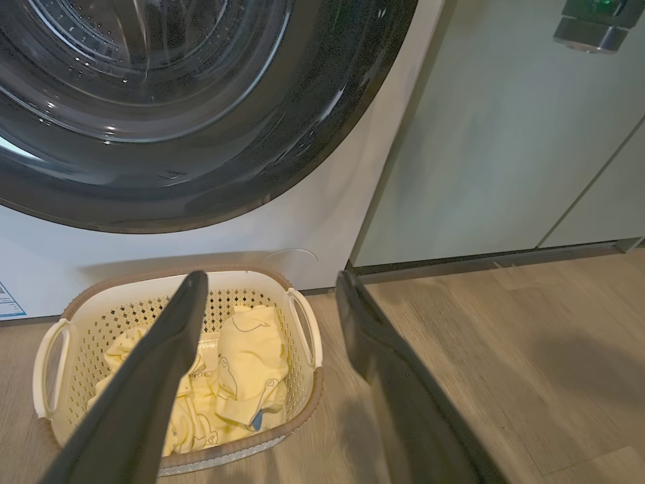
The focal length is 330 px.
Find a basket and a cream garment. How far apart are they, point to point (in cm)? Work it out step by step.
Basket: pixel (121, 304), depth ≈ 45.1 cm
Cream garment: pixel (252, 370), depth ≈ 42.7 cm
Difference in the image plane ≈ 19.8 cm
Depth difference = 45.1 - 42.7 = 2.4 cm
Distance = √(difference in the image plane² + depth difference²) = √(19.8² + 2.4²) = 19.9 cm
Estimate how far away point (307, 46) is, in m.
0.29
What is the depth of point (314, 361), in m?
0.36
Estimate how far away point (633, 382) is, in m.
0.56
